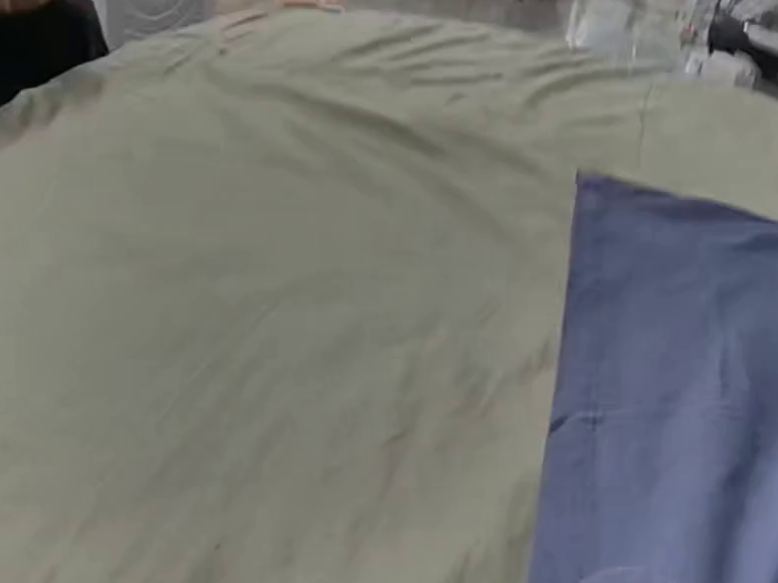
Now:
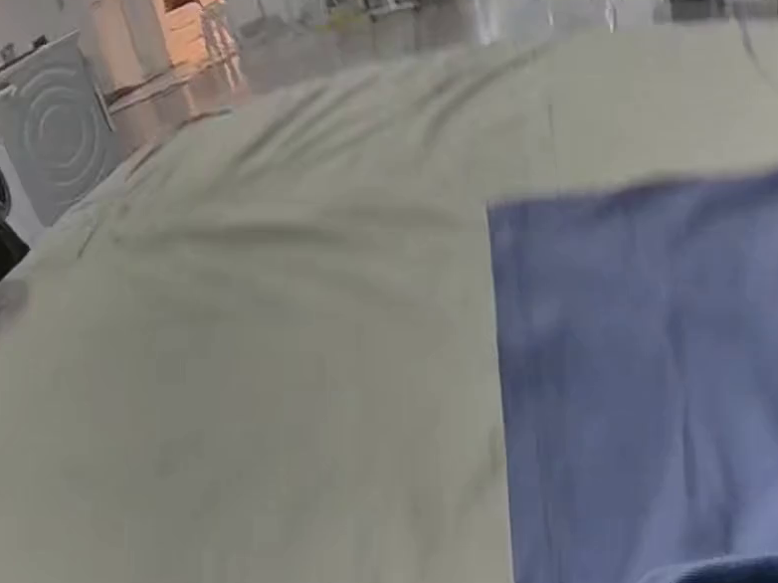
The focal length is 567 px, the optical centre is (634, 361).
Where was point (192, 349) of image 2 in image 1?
[273, 182]
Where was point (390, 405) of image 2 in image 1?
[459, 285]
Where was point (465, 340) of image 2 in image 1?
[538, 262]
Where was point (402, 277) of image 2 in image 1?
[490, 196]
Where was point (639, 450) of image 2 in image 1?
[670, 389]
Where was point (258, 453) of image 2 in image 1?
[321, 280]
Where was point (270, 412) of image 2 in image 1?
[341, 254]
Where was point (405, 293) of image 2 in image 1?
[491, 209]
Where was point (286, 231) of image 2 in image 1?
[386, 124]
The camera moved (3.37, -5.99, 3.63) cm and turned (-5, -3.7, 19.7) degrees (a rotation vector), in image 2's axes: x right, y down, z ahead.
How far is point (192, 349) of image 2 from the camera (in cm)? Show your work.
In image 1: (273, 182)
Lens distortion: too large to triangulate
Depth by eye: about 31.7 cm
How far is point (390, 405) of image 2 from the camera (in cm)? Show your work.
In image 1: (459, 285)
Lens distortion: too large to triangulate
Depth by eye: about 27.5 cm
